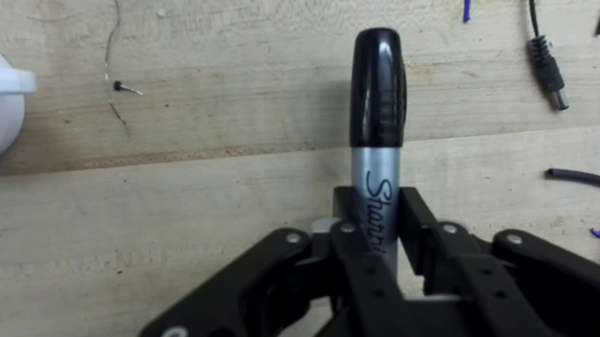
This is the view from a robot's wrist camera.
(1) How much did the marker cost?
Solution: I can't tell the marker's price from the photo.
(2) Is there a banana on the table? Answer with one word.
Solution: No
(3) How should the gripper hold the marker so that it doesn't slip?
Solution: Grip it firmly around the barrel with even pressure from both sides.
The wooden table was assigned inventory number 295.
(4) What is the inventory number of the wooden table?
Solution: Number 295
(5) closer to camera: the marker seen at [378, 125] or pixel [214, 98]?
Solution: That's the marker seen at [378, 125].
